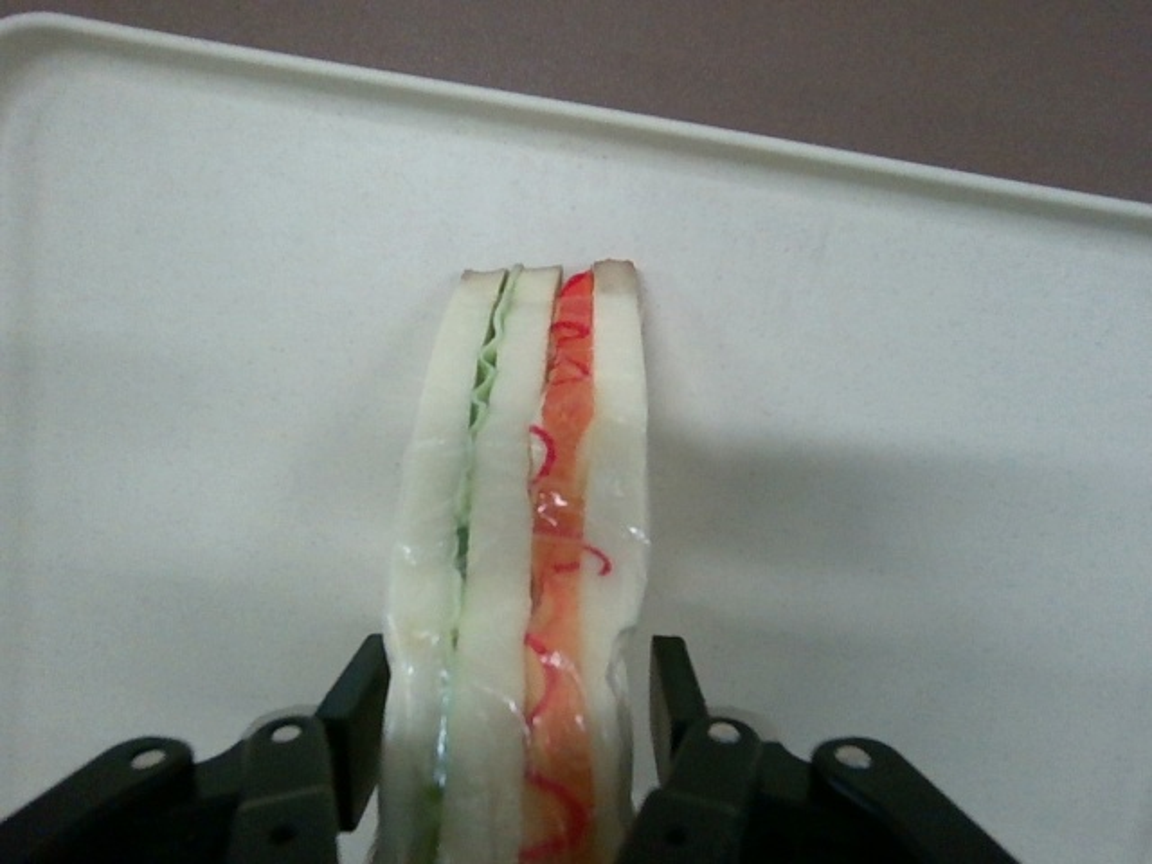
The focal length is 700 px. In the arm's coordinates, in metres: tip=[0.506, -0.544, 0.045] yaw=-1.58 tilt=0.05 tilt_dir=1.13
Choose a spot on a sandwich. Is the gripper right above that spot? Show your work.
Sandwich: at (522, 596)
Where the gripper would land: (529, 665)
Gap right in the image ≈ 0.003 m
Gap up in the image ≈ 0.028 m
Image right, in the arm's axes = (cos(yaw), sin(yaw)) = (cos(-1.58), sin(-1.58)) = (-0.009, -1.000)
Image up, in the arm's axes = (-sin(yaw), cos(yaw)) = (1.000, -0.009)
Move = gap right * image right + gap up * image up = 0.003 * (-0.009, -1.000) + 0.028 * (1.000, -0.009) = (0.028, -0.003) m
Target = tip + move = (0.506, -0.544) + (0.028, -0.003) = (0.534, -0.547) m
Distance to move = sqrt(0.028^2 + (-0.003)^2) = 0.028 m
Lined up (within 0.02 m)? 0.028 >= 0.02, so no
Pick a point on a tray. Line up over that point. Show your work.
Tray: at (900, 450)
Where the gripper would land: (529, 665)
Gap right in the image ≈ 0.100 m
Gap up in the image ≈ 0.045 m
Image right, in the arm's axes = (cos(yaw), sin(yaw)) = (cos(-1.58), sin(-1.58)) = (-0.009, -1.000)
Image up, in the arm's axes = (-sin(yaw), cos(yaw)) = (1.000, -0.009)
Move = gap right * image right + gap up * image up = 0.100 * (-0.009, -1.000) + 0.045 * (1.000, -0.009) = (0.044, -0.100) m
Target = tip + move = (0.506, -0.544) + (0.044, -0.100) = (0.550, -0.644) m
Distance to move = sqrt(0.044^2 + (-0.100)^2) = 0.109 m
Lined up before moving (within 0.02 m)? 0.109 >= 0.02, so no
